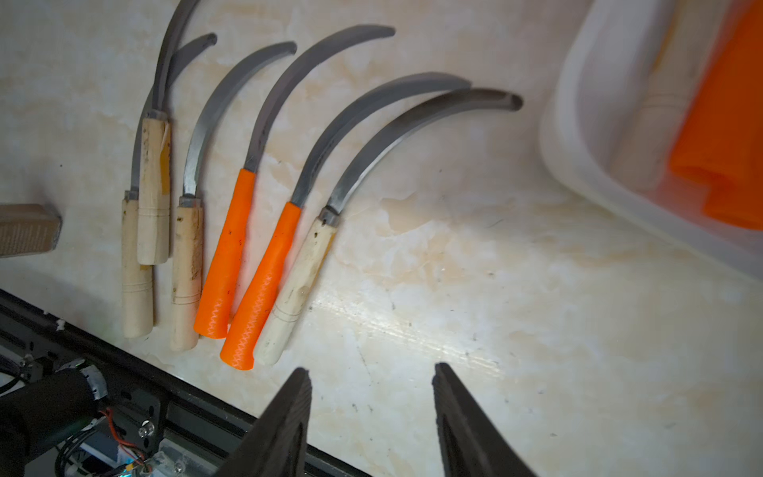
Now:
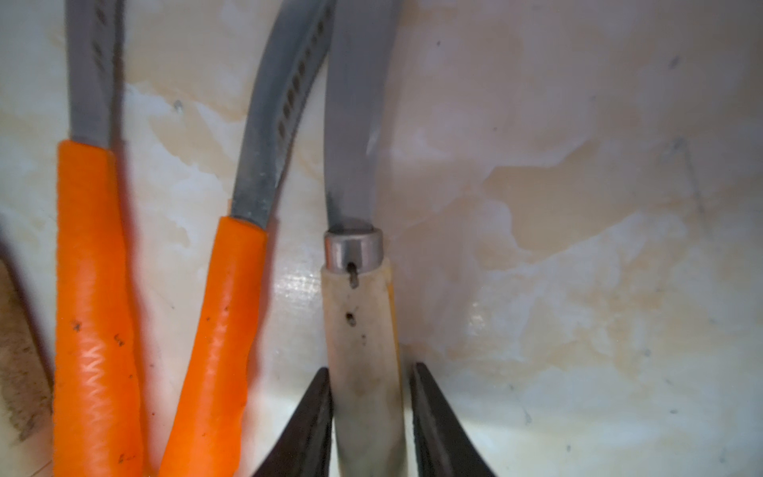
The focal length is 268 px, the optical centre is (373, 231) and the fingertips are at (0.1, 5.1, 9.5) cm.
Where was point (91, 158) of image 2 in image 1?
[249, 175]
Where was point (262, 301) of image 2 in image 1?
[293, 235]
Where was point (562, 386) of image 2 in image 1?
[407, 292]
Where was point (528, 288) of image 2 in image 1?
[394, 245]
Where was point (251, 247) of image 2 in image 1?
[295, 213]
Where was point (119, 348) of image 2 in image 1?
[239, 246]
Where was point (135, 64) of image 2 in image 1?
[269, 147]
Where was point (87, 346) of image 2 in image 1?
[231, 241]
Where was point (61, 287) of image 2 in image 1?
[227, 218]
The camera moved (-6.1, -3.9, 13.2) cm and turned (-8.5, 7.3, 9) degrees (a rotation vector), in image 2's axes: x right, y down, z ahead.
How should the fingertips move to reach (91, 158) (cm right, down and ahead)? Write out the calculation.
Match in image 1: (249, 175)
Lens distortion: small
Corrected for the turn = (249, 175) rotated by (8.5, -7.3, -9) degrees = (187, 152)
Shift in x = 187 - 91 = 96 px
Pixels from centre = 187 - 373 = -186 px
Depth = (focal length * move right - pixels from centre * move ahead) / shift = (268 * (-6.1) - (-186) * 13.2) / 96 = (-1634.8 - (-2455.2)) / 96 = 820.4 / 96 = 8.5 cm
Right of the camera ~ -8.9 cm
Down from the camera ~ -2.2 cm
From the fingertips = (right, down, depth) - fingertips = (-8.9, -2.2, 8.5) - (0.1, 5.1, 9.5) = (-9.0, -7.3, -1.0) cm
Is that point where the fingertips would close? no
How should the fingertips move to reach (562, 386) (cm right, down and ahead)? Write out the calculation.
Match in image 1: (407, 292)
Lens distortion: small
Corrected for the turn = (407, 292) rotated by (8.5, -7.3, -9) degrees = (378, 248)
Shift in x = 378 - 562 = -184 px
Pixels from centre = 378 - 373 = 5 px
Depth = (focal length * move right - pixels from centre * move ahead) / shift = (268 * (-6.1) - 5 * 13.2) / (-184) = (-1634.8 - 66) / (-184) = -1700.8 / (-184) = 9.2 cm
Right of the camera ~ 6.6 cm
Down from the camera ~ 5.0 cm
From the fingertips = (right, down, depth) - fingertips = (6.6, 5.0, 9.2) - (0.1, 5.1, 9.5) = (6.5, -0.1, -0.3) cm
Is that point where the fingertips would close? no
